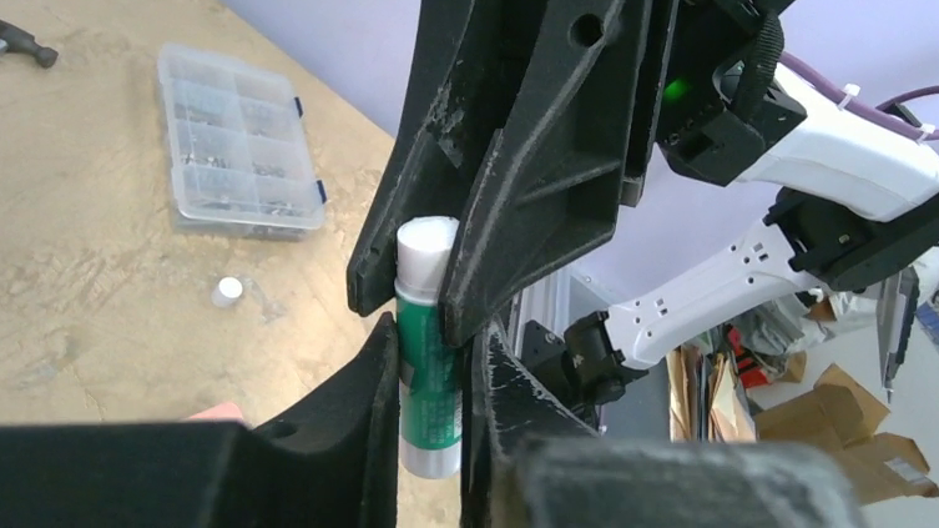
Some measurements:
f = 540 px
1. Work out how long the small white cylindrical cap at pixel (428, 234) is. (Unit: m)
About 0.020 meters.
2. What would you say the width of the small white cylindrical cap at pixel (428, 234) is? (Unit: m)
About 0.012 meters.
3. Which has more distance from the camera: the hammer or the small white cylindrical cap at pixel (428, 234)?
The hammer.
